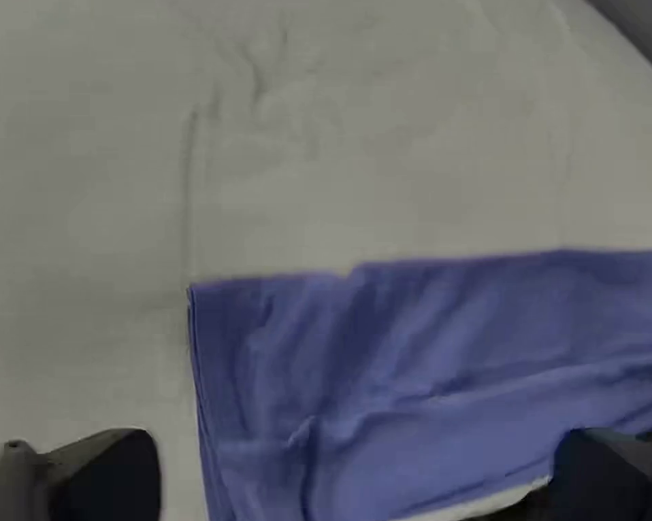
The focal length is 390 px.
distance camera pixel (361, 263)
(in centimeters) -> Approx. 24.7 cm.
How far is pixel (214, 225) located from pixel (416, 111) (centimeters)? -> Approx. 21.6 cm.
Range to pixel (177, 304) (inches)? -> Approx. 8.4 in.
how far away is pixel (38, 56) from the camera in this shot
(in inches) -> Approx. 11.4 in.
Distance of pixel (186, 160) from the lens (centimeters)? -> Approx. 26.0 cm.
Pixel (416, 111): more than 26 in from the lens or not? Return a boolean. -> False
